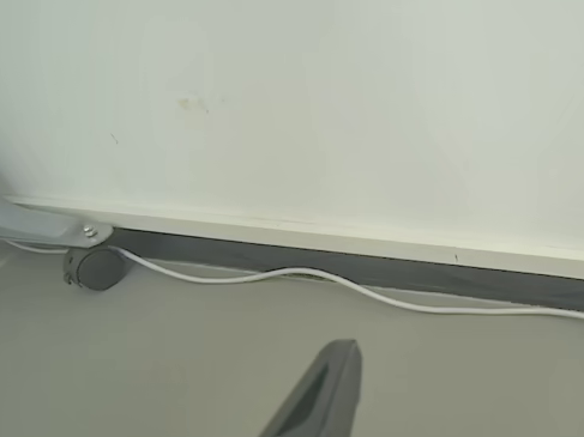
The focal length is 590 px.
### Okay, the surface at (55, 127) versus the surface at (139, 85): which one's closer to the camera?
That's the surface at (139, 85).

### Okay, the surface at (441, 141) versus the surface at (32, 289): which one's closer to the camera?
That's the surface at (441, 141).

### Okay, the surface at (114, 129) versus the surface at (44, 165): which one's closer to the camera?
That's the surface at (114, 129).

